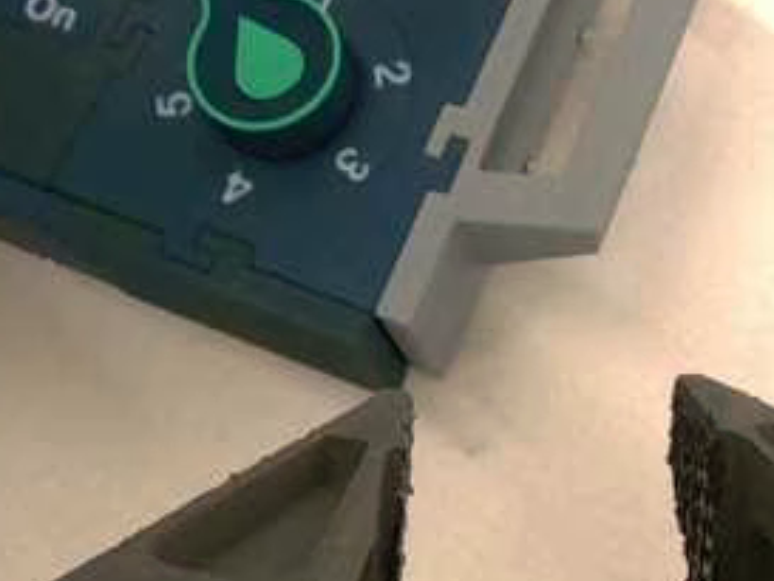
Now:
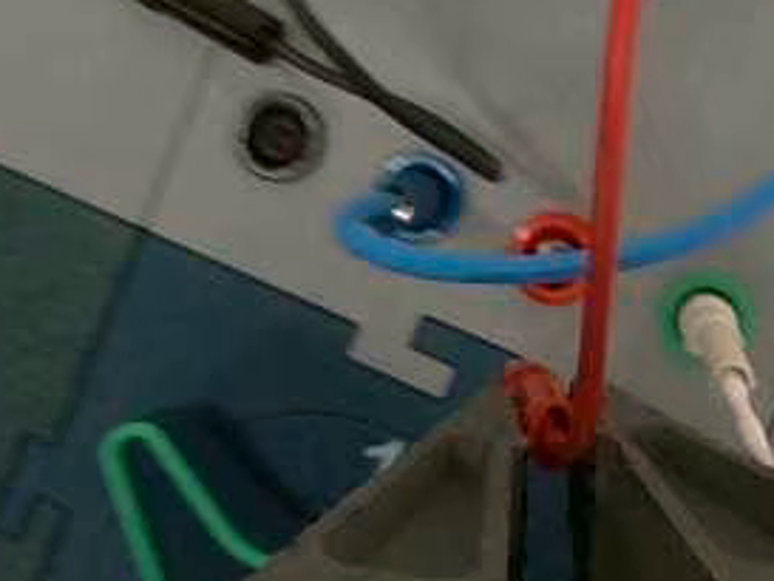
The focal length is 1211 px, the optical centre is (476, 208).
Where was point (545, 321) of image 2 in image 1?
out of view
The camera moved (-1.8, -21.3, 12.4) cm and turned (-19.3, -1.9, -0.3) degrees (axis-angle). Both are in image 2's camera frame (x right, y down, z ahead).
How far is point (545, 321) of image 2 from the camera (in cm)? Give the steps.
Same point in image 1: out of view, so can't triangulate
Depth ≈ 18.1 cm
